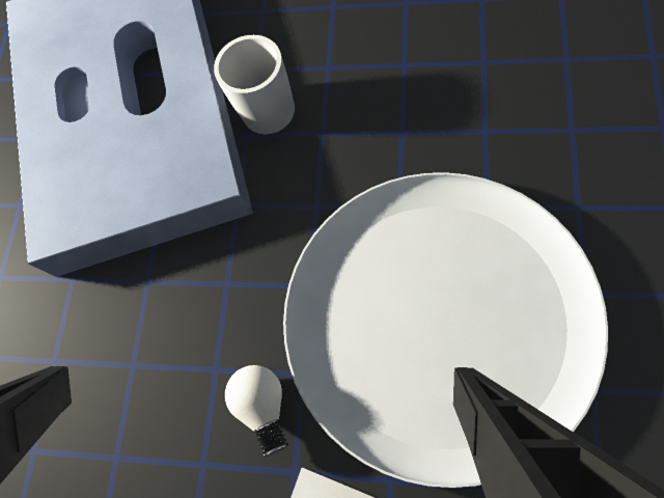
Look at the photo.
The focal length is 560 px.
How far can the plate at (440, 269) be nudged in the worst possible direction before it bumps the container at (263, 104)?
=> About 7 centimetres
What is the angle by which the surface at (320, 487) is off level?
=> About 0°
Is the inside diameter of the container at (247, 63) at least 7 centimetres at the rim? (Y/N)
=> N
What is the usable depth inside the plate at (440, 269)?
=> About 1 centimetre
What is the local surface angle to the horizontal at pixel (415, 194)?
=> About 21°
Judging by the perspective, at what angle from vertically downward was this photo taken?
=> About 21°
